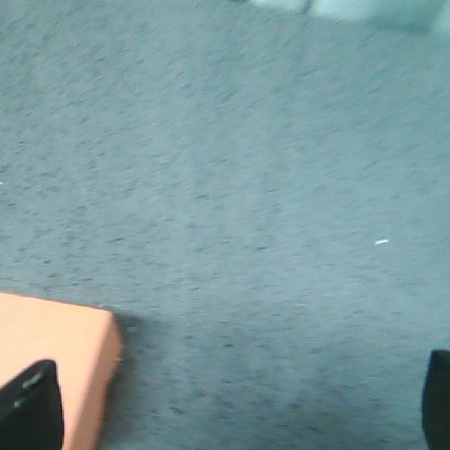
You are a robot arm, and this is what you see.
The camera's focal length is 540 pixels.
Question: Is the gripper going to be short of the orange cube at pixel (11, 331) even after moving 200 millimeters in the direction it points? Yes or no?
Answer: no

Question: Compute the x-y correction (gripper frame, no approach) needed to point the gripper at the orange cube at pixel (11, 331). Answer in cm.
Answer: 10.4 left and 4.6 down

